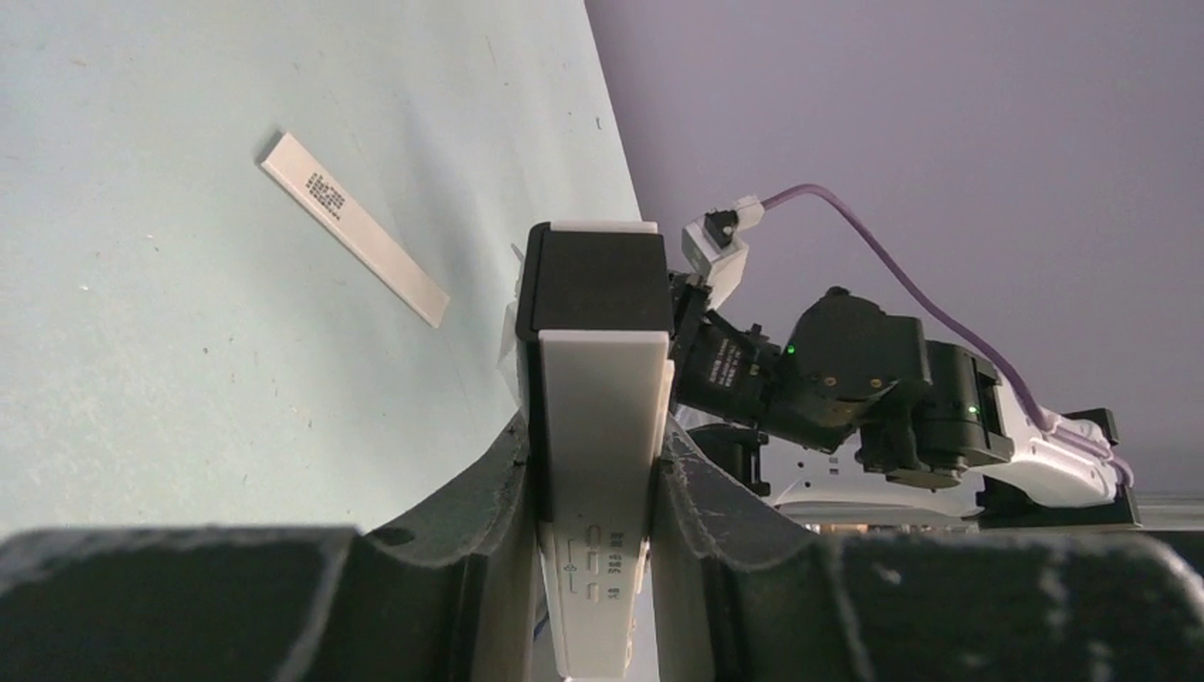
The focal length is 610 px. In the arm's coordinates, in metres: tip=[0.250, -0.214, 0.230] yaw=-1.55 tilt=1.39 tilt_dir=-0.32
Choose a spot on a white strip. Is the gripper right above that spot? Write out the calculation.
White strip: at (290, 164)
Spot straight below the gripper: (127, 468)
Error right in the picture ~ 0.042 m
Error up in the picture ~ 0.171 m
Picture right, in the arm's axes = (cos(yaw), sin(yaw)) = (cos(-1.55), sin(-1.55)) = (0.021, -1.000)
Picture up, in the arm's axes = (-sin(yaw), cos(yaw)) = (1.000, 0.021)
Move = error right * picture right + error up * picture up = 0.042 * (0.021, -1.000) + 0.171 * (1.000, 0.021) = (0.172, -0.038) m
New position = tip + move = (0.250, -0.214) + (0.172, -0.038) = (0.422, -0.252) m
Distance to move = sqrt(0.172**2 + (-0.038)**2) = 0.176 m
Lined up (within 0.02 m)? 0.176 >= 0.02, so no
